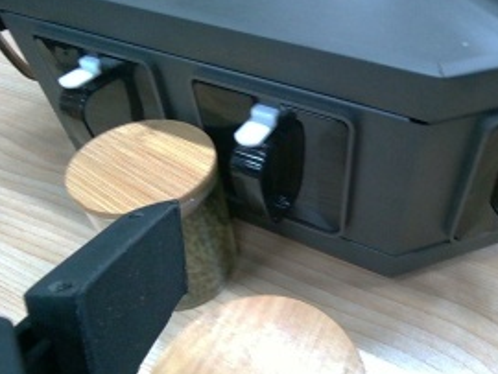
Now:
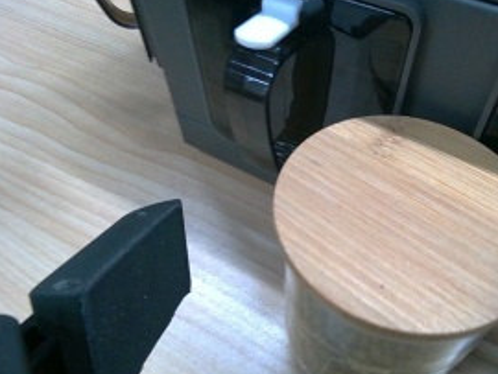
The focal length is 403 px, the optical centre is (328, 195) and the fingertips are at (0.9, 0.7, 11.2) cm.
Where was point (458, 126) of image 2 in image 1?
[194, 123]
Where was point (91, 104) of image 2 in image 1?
[17, 136]
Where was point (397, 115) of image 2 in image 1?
[162, 119]
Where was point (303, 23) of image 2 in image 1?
[105, 72]
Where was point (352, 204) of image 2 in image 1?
[110, 163]
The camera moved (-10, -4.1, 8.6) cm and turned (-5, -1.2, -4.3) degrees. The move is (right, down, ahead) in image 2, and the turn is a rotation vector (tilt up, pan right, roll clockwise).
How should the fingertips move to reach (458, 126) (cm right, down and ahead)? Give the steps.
Same point in image 1: (194, 123)
Lens distortion: small
Corrected for the turn = (194, 123) rotated by (5, 1.2, 4.3) degrees = (208, 77)
Disparity in x = 208 - 458 = -250 px
Pixels from centre = 208 - 328 = -120 px
Depth = (focal length * move right - pixels from centre * move ahead) / disparity = (403 * (-10) - (-120) * 8.6) / (-250) = (-4030 - (-1032)) / (-250) = -2998 / (-250) = 12.0 cm
Right of the camera = (x - centre x) * depth / focal length = (458 - 328) * 12.0 / 403 = 3.9 cm
Down from the camera = (y - centre y) * depth / focal length = (126 - 195) * 12.0 / 403 = -2.1 cm
From the fingertips = (right, down, depth) - fingertips = (3.9, -2.1, 12.0) - (0.9, 0.7, 11.2) = (3.0, -2.8, 0.8) cm
If I closed now, would that point be between the fingertips? no
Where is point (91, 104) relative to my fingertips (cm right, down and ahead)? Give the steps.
Same point in image 1: (17, 136)
Lens distortion: small
Corrected for the turn = (17, 136) rotated by (5, 1.2, 4.3) degrees = (31, 78)
Disparity in x = 31 - 91 = -60 px
Pixels from centre = 31 - 328 = -297 px
Depth = (focal length * move right - pixels from centre * move ahead) / disparity = (403 * (-10) - (-297) * 8.6) / (-60) = (-4030 - (-2554.2)) / (-60) = -1475.8 / (-60) = 24.6 cm
Right of the camera ≈ -14.6 cm
Down from the camera ≈ -5.7 cm
From the fingertips = (right, down, depth) - fingertips = (-14.6, -5.7, 24.6) - (0.9, 0.7, 11.2) = (-15.5, -6.4, 13.4) cm
If I closed now, would that point be between the fingertips? no
